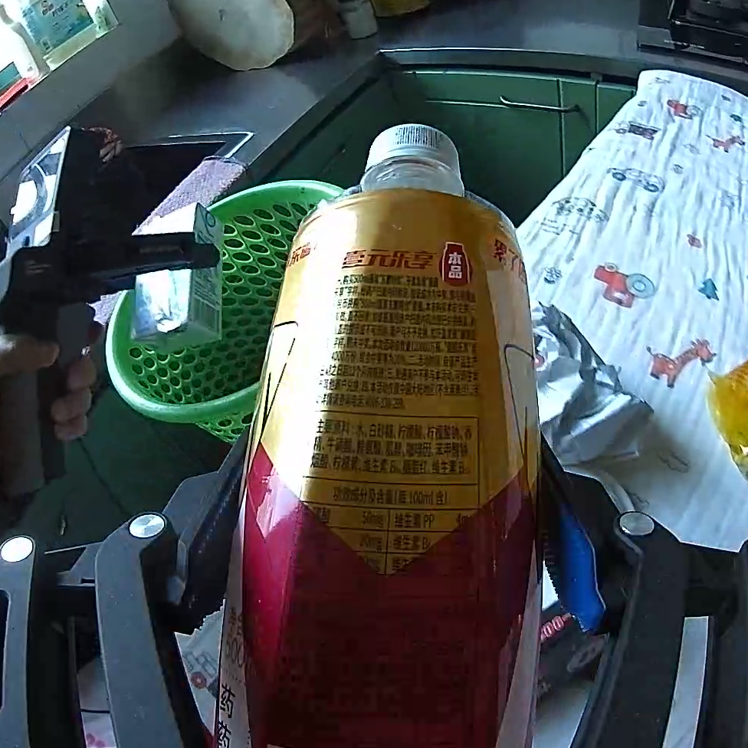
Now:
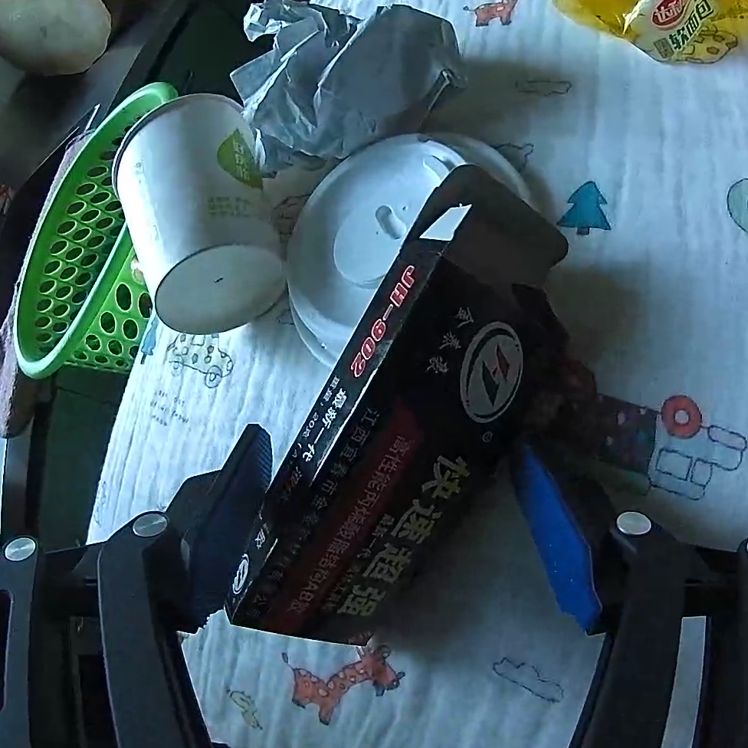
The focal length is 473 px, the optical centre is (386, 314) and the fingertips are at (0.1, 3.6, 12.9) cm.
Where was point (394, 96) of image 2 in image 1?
[600, 447]
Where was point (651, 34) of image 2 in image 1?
out of view
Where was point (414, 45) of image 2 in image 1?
[629, 426]
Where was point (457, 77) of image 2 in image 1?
[635, 450]
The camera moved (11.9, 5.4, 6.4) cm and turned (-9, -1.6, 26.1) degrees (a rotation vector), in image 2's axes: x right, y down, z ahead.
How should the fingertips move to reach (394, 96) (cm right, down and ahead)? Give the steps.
In image 1: (600, 447)
Lens distortion: too large to triangulate
Depth ~ 14.7 cm
Right of the camera ~ 0.3 cm
Down from the camera ~ -7.3 cm
From the fingertips = (right, down, depth) - fingertips = (0.3, -7.3, 14.7) - (0.1, 3.6, 12.9) = (0.2, -10.9, 1.8) cm
Between the fingers? no
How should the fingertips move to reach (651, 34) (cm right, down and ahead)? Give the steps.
In image 1: out of view, so can't triangulate
Depth ~ 12.1 cm
Right of the camera ~ 9.0 cm
Down from the camera ~ -9.5 cm
From the fingertips = (right, down, depth) - fingertips = (9.0, -9.5, 12.1) - (0.1, 3.6, 12.9) = (8.9, -13.1, -0.8) cm
Between the fingers? no
